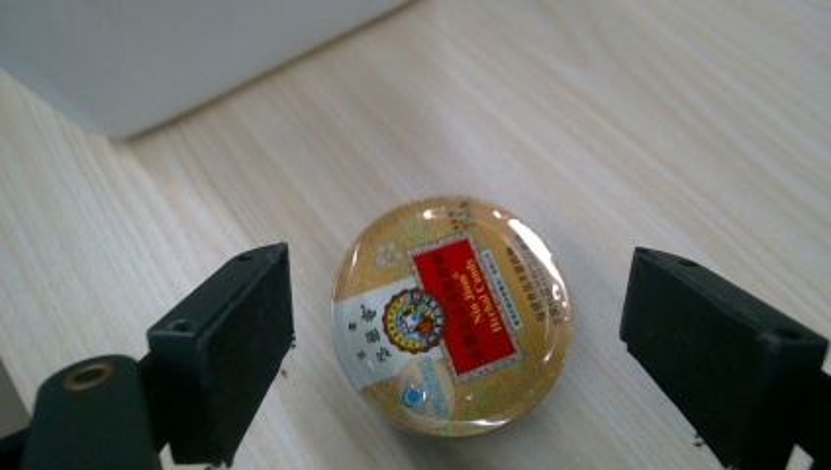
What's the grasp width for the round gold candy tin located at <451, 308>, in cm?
About 6.7 centimeters

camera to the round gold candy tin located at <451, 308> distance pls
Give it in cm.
About 12.1 centimeters

